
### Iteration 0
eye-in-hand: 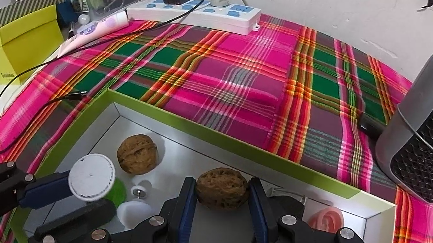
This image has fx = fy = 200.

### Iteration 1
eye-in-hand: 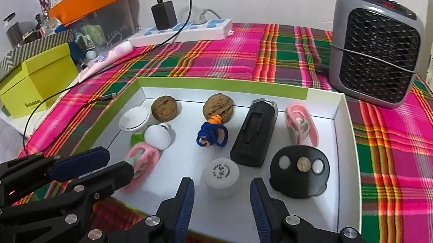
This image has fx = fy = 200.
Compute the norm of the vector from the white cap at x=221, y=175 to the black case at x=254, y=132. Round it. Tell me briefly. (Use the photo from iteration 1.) Around 5 centimeters.
